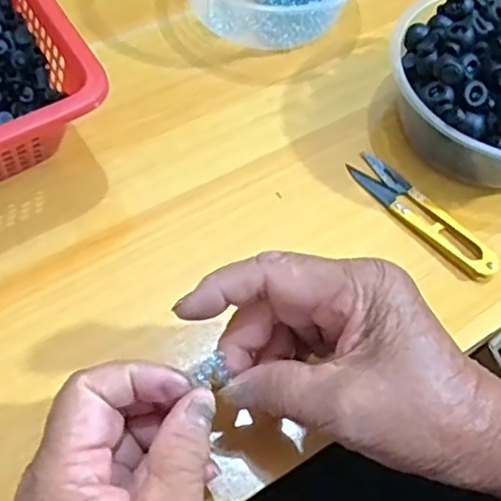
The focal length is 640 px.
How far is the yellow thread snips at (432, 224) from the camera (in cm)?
38.3
